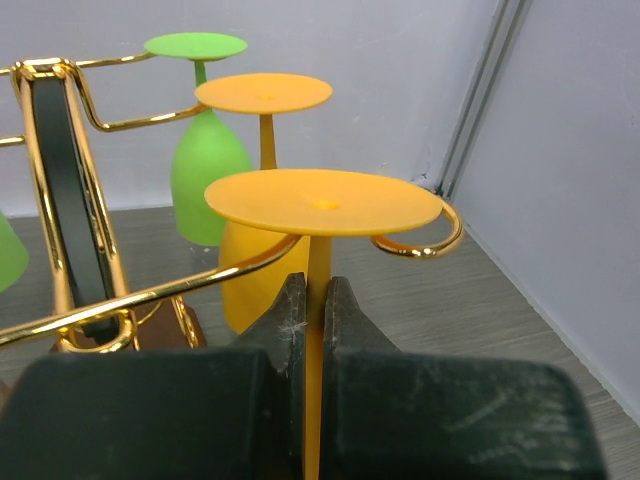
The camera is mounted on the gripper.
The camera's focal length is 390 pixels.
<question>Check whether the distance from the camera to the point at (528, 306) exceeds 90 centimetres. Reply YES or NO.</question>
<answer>NO</answer>
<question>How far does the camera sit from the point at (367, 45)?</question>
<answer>54 centimetres</answer>
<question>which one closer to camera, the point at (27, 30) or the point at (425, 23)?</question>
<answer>the point at (27, 30)</answer>
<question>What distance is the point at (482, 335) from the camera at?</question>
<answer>45 centimetres</answer>
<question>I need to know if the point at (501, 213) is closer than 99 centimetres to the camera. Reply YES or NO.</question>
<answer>YES</answer>
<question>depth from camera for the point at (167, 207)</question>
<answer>57 centimetres</answer>
